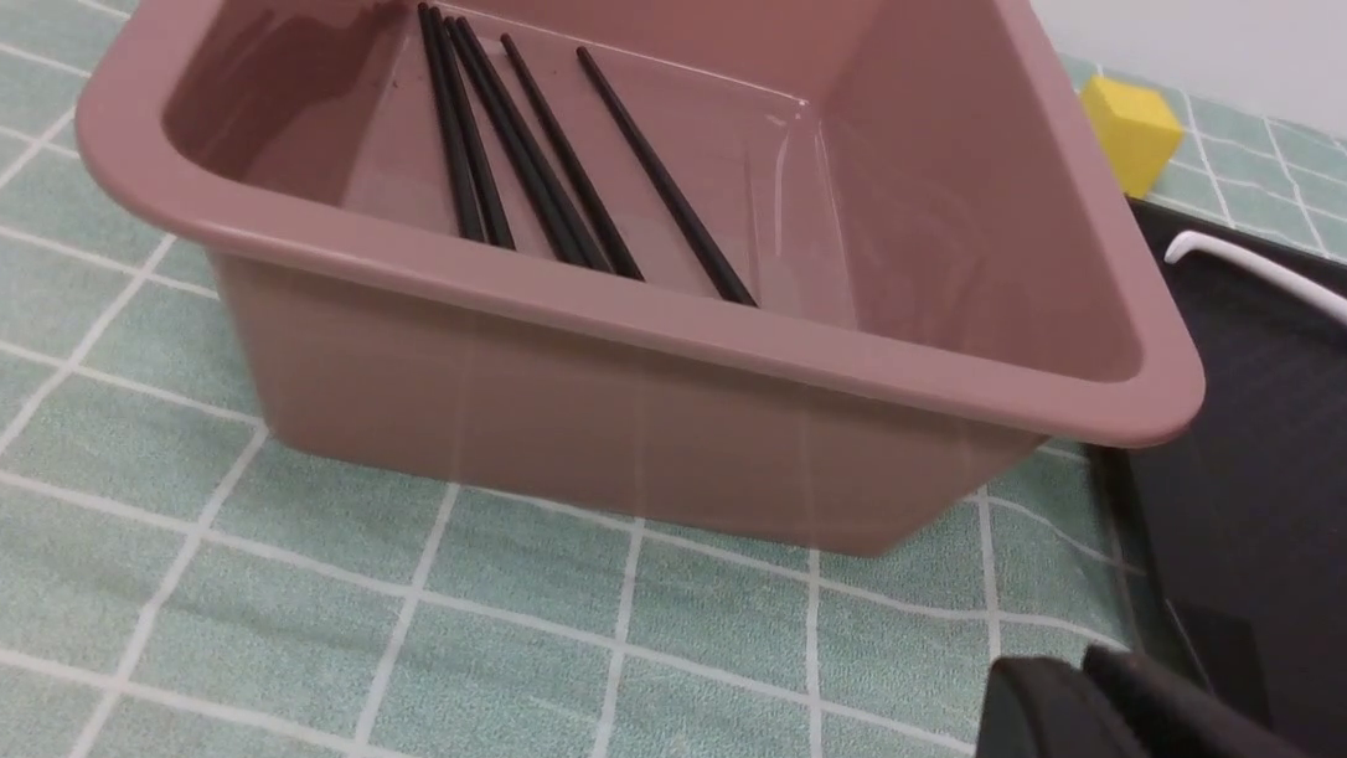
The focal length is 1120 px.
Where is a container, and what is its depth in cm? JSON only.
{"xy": [867, 132], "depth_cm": 39.8}
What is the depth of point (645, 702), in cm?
24.3
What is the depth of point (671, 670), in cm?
25.1
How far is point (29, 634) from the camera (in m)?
0.218
